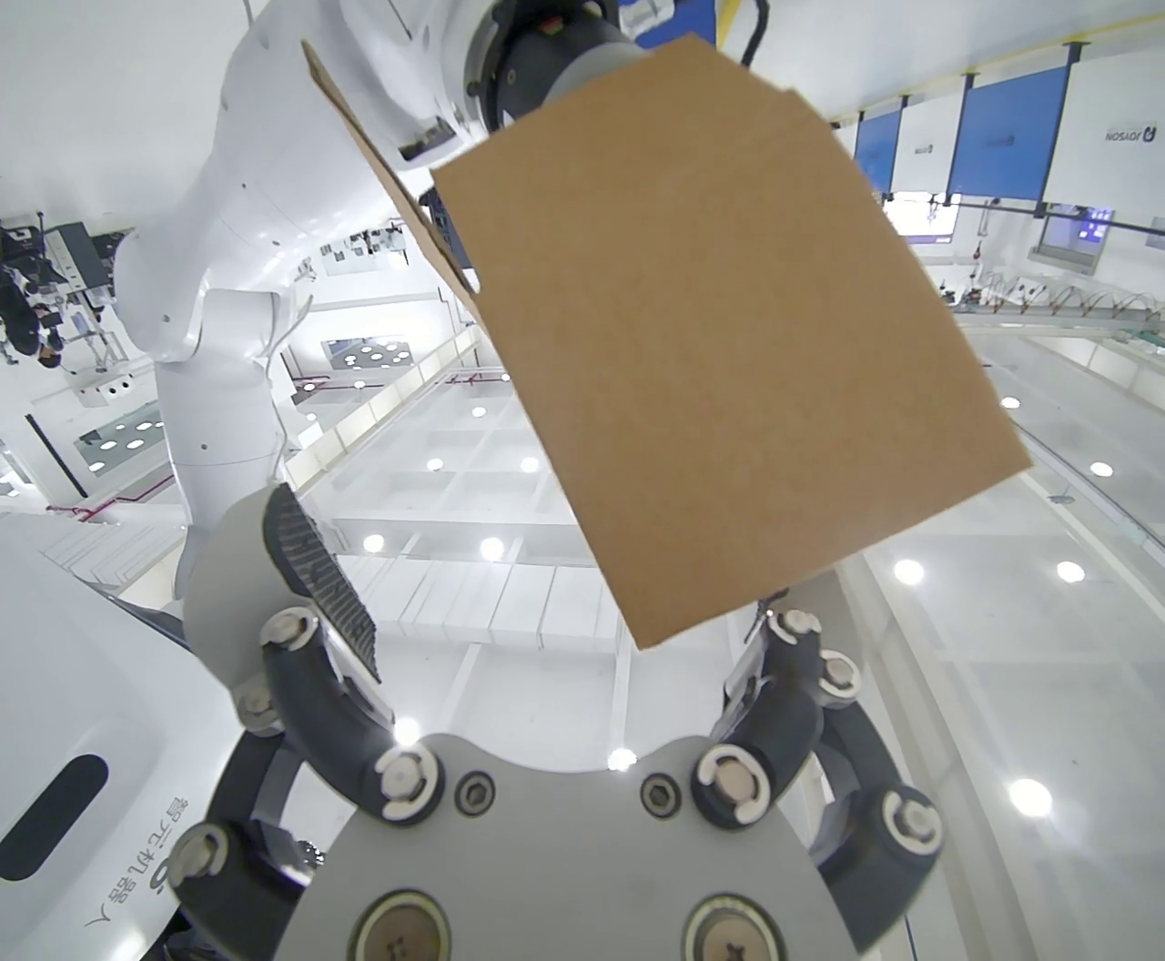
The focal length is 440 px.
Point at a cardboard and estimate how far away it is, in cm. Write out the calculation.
Position in the image: (750, 389)
Endpoints: (529, 415), (894, 232)
Size in pixels = sqrt((894 - 529)^2 + (415 - 232)^2) = 408 px
Physical size ≈ 7.4 cm
Distance from the camera = focal length * physical size / size in pixels = 440 * 7.4 / 408 = 8.0 cm
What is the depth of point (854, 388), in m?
0.07
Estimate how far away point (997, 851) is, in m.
2.25
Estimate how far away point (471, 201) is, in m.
0.09
